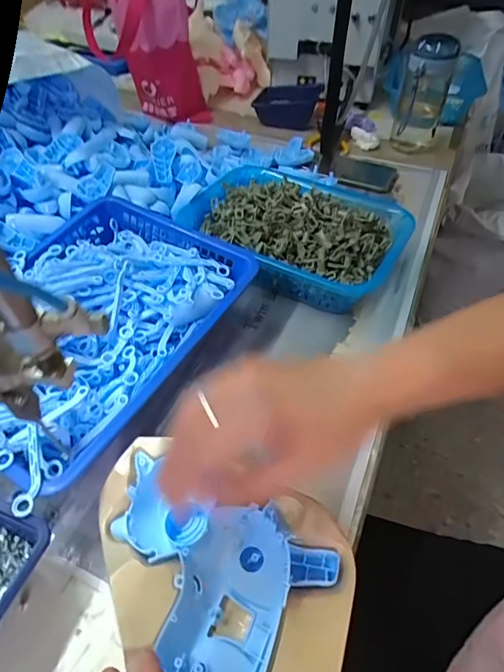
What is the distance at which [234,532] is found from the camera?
0.296 m

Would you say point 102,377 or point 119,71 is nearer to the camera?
point 102,377

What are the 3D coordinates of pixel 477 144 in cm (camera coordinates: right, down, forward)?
(73.2, -62.6, 141.2)

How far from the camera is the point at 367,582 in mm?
442

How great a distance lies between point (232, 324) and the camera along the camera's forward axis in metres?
0.491

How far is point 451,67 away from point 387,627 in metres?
0.776

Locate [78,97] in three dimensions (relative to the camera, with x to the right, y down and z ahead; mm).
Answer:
(-299, -408, 723)

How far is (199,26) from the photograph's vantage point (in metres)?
0.982

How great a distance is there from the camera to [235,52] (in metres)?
0.953

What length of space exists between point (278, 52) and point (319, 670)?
1113mm

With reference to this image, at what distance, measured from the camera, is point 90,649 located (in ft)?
0.916

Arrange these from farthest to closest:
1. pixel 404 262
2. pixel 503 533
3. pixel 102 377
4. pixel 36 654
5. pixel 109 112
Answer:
pixel 503 533 → pixel 109 112 → pixel 404 262 → pixel 102 377 → pixel 36 654

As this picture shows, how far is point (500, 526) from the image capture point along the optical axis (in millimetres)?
1035

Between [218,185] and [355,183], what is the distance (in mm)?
241

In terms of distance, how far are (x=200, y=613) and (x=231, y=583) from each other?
2.5 cm

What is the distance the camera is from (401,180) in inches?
26.61

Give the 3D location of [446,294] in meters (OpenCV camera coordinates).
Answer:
(0.559, -0.121, 1.245)

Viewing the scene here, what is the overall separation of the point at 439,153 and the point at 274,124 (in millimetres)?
326

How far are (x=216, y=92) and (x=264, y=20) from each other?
18.9 cm

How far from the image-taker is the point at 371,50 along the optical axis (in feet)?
2.798

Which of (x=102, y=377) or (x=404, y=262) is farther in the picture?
(x=404, y=262)

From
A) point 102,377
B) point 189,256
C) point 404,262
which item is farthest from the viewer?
point 404,262

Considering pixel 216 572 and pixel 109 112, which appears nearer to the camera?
pixel 216 572
